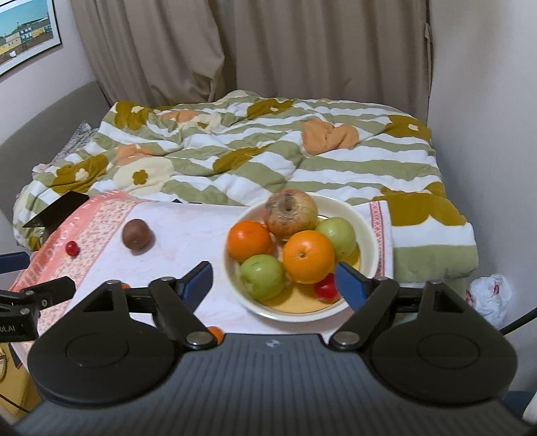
Between the large blotched apple seen at 291,212 and the small red fruit seen at 327,292, the object deeper in the scene is the large blotched apple.
The estimated depth of the small orange seen at 308,252 from the camera is 10.0 in.
A gripper closing on the small orange seen at 308,252 needs an opening of about 2.2 in.
Taking depth into account, the small red fruit seen at 327,292 and the large blotched apple seen at 291,212 are 4.3 in apart.
